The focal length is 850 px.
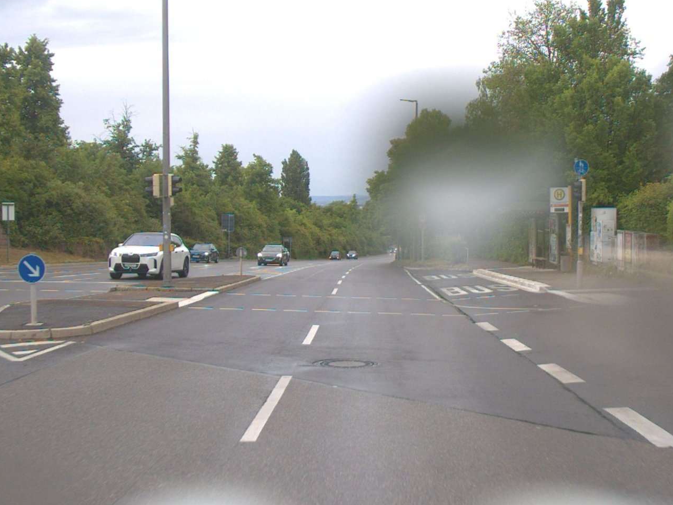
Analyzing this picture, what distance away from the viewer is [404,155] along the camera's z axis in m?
58.0

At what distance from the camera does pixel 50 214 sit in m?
51.2

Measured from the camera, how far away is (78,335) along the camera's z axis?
12895mm

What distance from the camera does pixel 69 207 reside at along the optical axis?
169 ft

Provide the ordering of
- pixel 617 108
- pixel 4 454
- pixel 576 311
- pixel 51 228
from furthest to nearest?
pixel 51 228, pixel 617 108, pixel 576 311, pixel 4 454

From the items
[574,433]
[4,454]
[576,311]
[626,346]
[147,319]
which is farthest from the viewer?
[576,311]

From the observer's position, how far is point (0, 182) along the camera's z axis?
4737cm

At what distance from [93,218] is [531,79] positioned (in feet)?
96.6

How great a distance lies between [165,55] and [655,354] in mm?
17004

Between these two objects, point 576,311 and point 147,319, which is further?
point 576,311

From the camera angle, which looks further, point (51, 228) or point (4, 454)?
point (51, 228)

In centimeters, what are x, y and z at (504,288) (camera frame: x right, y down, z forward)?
(526, 107, 2631)

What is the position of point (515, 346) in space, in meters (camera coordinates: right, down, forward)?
(2.77, 1.38, 12.99)

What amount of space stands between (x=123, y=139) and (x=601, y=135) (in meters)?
45.7

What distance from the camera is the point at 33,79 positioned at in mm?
78398

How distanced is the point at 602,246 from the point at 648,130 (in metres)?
5.01

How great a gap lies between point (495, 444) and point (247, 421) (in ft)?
6.92

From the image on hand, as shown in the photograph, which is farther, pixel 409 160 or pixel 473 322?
pixel 409 160

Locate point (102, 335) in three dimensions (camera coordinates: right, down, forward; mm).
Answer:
(-3568, 1201, 13209)

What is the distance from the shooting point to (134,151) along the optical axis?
70560mm

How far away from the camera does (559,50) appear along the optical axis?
35807 millimetres

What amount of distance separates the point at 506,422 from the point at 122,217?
2073 inches

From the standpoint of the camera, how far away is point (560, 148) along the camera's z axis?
33.6 m
